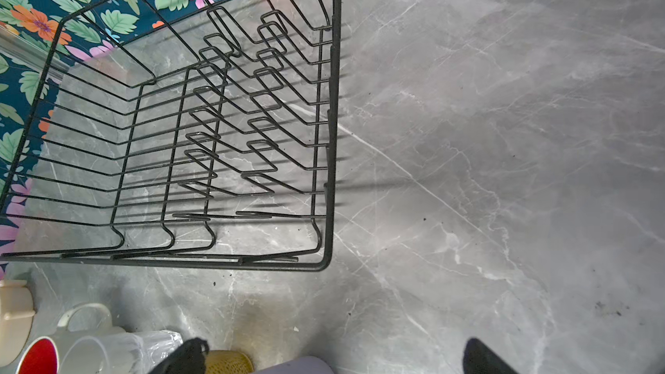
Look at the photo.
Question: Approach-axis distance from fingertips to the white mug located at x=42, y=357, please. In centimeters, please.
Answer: 14.3 cm or so.

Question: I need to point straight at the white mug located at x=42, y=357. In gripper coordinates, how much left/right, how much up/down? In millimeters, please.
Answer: Shift 337 mm to the left and 207 mm down.

